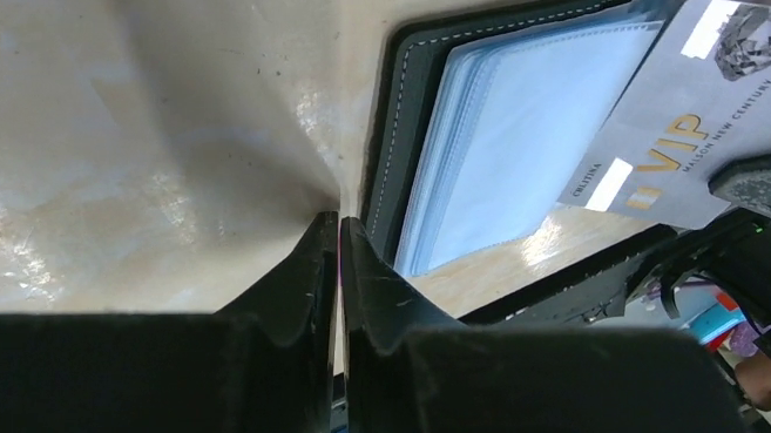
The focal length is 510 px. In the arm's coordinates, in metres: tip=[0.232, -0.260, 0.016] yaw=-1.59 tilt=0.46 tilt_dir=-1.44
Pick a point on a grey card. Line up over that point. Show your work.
Grey card: pixel (723, 100)
Spot straight below the gripper: (329, 220)
Error right in the image ≈ 0.112 m
Error up in the image ≈ 0.029 m
Image right, in the arm's axes = (cos(yaw), sin(yaw)) = (cos(-1.59), sin(-1.59)) = (-0.019, -1.000)
Image up, in the arm's axes = (-sin(yaw), cos(yaw)) = (1.000, -0.019)
Move = error right × image right + error up × image up = 0.112 × (-0.019, -1.000) + 0.029 × (1.000, -0.019) = (0.027, -0.113) m
New position = tip + move = (0.232, -0.260) + (0.027, -0.113) = (0.259, -0.373) m
Distance to move = √(0.027² + (-0.113)²) = 0.116 m
Already lined up (within 0.02 m)? 0.116 ≥ 0.02, so no
